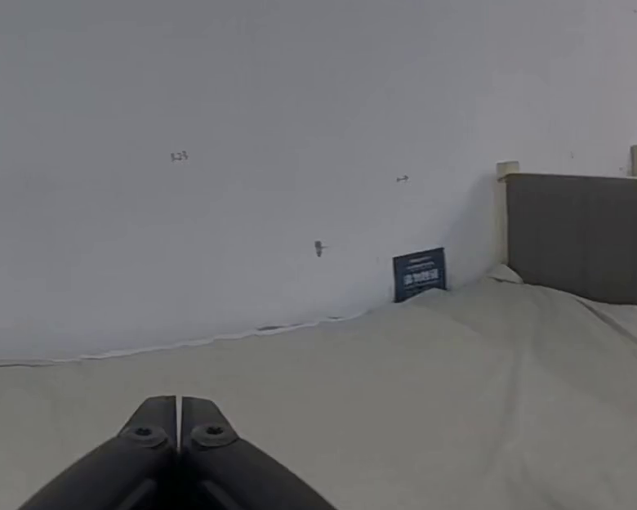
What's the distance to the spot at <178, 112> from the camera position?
42.7 inches
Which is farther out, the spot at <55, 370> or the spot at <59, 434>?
the spot at <55, 370>
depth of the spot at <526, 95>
57.0 inches
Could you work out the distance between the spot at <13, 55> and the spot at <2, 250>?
20.2 inches
